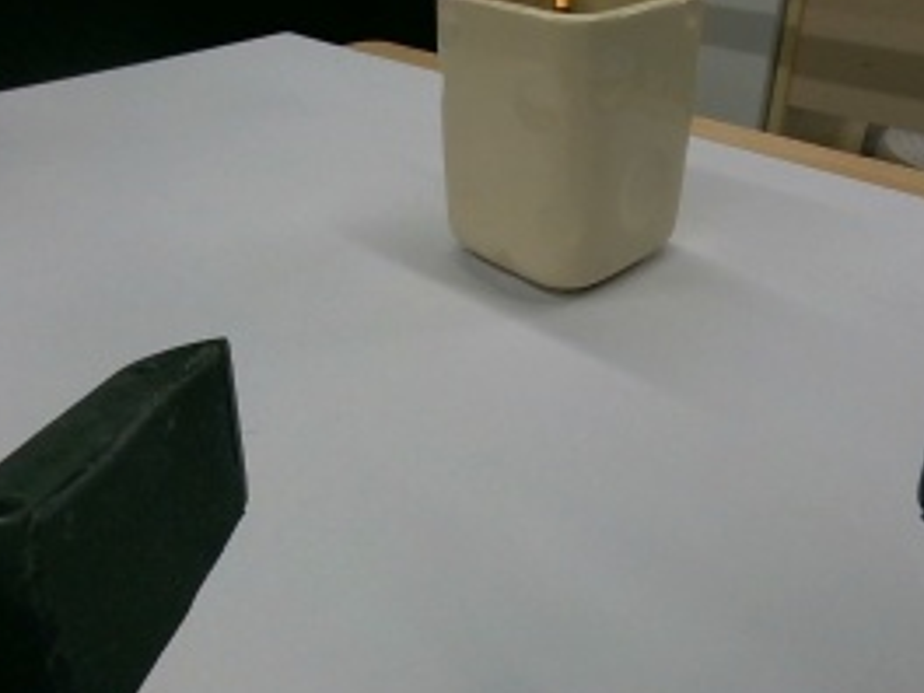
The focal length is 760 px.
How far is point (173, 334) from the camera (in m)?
0.280
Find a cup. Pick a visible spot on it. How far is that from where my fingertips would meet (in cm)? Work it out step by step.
Where the fingertips would meet: pixel (576, 365), depth: about 11.2 cm
Cup: pixel (565, 85), depth: about 25.0 cm
Ahead = object depth - fingertip depth = 25.0 - 11.2 = 13.8 cm
Right of the fingertips: about 0.7 cm
Down from the fingertips: about -8.4 cm
Total distance = sqrt(ahead^2 + right^2 + down^2) = sqrt(13.8^2 + 0.7^2 + (-8.4)^2) = 16.2 cm
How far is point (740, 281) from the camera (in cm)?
31.0
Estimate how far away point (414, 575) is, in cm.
18.9
